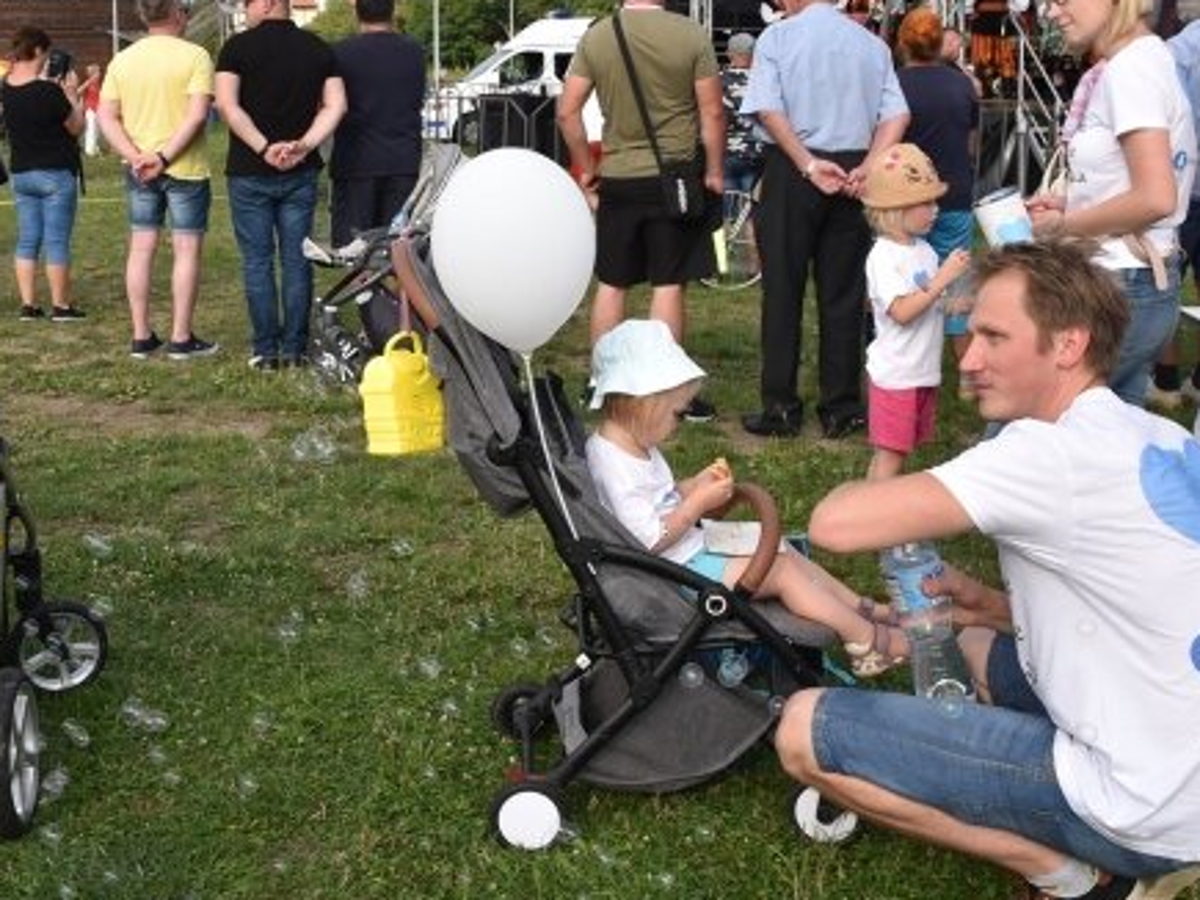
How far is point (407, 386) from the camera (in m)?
3.113
